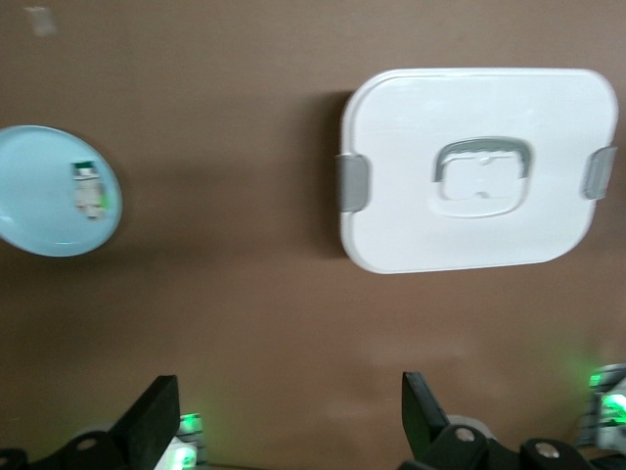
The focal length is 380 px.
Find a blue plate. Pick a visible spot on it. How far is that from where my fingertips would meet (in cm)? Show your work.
Where the fingertips would meet: pixel (292, 382), depth ≈ 16.4 cm
Blue plate: pixel (60, 188), depth ≈ 53.4 cm
Ahead = object depth - fingertip depth = 53.4 - 16.4 = 37.0 cm
Right of the fingertips ≈ -35.4 cm
Down from the fingertips ≈ -13.4 cm
Total distance = √(ahead² + right² + down²) = √(37.0² + (-35.4)² + (-13.4)²) = 52.9 cm
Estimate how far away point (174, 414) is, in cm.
14.8
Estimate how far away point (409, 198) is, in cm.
44.6
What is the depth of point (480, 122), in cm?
42.4
